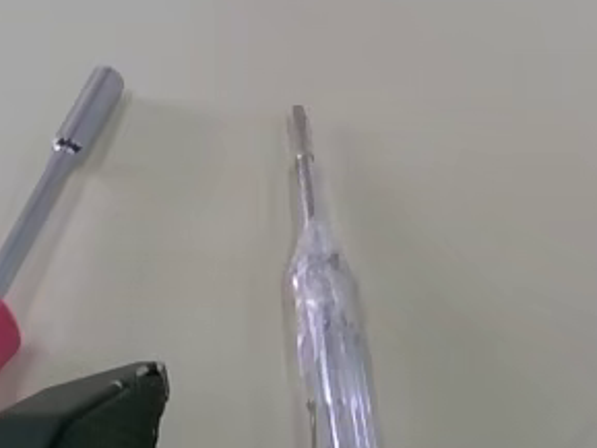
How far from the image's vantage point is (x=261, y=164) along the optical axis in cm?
22.1

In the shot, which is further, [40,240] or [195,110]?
[195,110]

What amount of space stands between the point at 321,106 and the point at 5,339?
109mm

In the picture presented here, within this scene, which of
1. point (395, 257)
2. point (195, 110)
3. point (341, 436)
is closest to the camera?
point (341, 436)

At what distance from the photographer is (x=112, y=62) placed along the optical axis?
25.1cm

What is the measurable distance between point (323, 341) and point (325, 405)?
16mm

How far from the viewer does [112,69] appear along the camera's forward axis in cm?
24.4

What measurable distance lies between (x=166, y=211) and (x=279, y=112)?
0.153 feet

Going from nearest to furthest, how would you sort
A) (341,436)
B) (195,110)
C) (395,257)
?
(341,436)
(395,257)
(195,110)

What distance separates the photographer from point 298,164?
221mm

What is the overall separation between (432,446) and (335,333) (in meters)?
0.04

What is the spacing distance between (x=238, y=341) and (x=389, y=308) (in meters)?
0.04

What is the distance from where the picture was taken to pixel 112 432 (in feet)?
0.28

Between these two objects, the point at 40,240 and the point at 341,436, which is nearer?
the point at 341,436

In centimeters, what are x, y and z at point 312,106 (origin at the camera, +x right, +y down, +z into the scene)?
(0.4, -3.3, 23.7)

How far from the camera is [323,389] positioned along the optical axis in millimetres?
173

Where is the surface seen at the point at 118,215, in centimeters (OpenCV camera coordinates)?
(-4.4, -0.1, 20.9)

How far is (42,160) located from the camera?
0.22 m

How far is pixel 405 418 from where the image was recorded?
0.17 meters

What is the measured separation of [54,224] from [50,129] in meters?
0.04

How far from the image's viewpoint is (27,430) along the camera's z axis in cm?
7.3

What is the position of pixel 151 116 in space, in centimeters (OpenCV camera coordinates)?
(-4.0, -2.9, 23.5)
